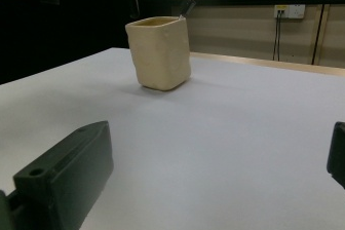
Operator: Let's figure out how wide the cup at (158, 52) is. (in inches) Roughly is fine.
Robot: ~4 inches
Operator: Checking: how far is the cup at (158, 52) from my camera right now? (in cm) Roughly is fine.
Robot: ~34 centimetres
